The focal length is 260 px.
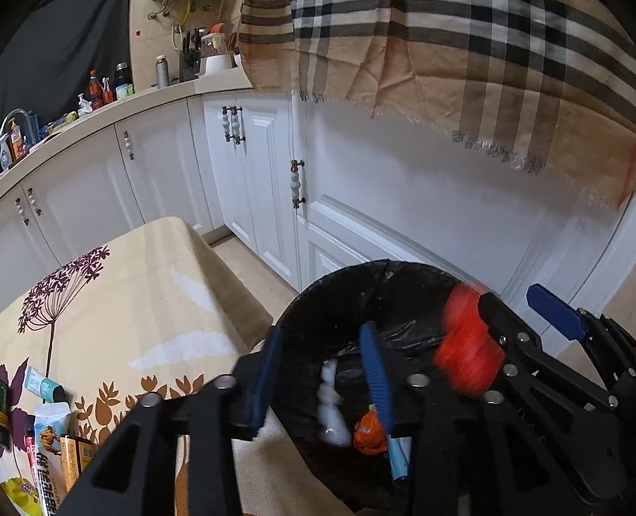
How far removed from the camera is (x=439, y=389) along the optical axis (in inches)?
2.74

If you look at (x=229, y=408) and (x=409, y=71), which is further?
(x=409, y=71)

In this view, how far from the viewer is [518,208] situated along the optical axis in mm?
242

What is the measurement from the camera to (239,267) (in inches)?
41.56

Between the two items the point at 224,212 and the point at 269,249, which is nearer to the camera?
the point at 269,249

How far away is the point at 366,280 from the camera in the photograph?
1.017 ft

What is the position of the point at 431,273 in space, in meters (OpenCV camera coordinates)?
(0.139, 0.019, 0.296)

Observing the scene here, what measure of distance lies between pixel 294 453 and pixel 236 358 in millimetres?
66

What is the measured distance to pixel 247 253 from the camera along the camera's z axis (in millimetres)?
1108

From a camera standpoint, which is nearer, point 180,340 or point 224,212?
point 180,340

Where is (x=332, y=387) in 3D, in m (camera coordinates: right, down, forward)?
(0.017, 0.158, 0.285)

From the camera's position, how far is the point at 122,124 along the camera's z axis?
2.022ft

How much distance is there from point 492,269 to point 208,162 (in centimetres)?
104.2

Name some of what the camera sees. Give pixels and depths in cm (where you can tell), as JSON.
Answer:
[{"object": "green lighter", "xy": [0, 406]}, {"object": "small white scrap", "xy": [330, 402], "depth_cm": 26.8}, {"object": "boxed snack bar", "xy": [48, 465]}, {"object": "trash bin", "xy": [317, 297], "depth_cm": 28.5}, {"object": "flower-print counter", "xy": [149, 288], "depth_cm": 17.9}, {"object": "yellow wrapper", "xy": [21, 497]}]

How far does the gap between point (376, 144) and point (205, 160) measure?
0.824 metres

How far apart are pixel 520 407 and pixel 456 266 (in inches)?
13.25

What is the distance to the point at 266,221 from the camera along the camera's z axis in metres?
0.794

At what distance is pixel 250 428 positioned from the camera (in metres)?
0.063
